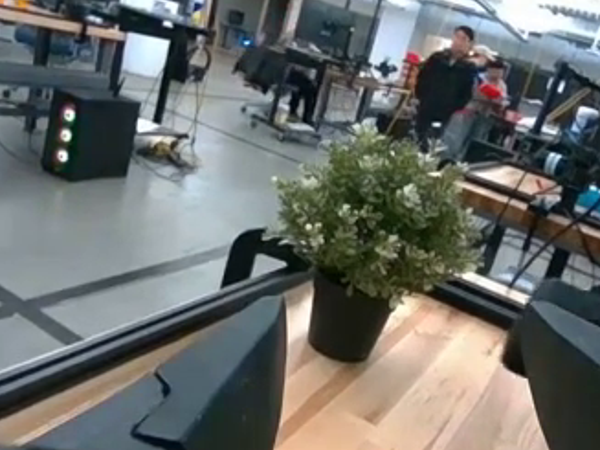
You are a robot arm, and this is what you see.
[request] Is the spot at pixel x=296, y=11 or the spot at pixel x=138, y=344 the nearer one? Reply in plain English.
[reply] That's the spot at pixel x=138, y=344.
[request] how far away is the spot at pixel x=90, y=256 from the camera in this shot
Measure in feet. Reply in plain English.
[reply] Looks like 8.5 feet.
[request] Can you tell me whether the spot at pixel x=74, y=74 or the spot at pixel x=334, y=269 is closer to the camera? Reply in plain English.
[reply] That's the spot at pixel x=334, y=269.
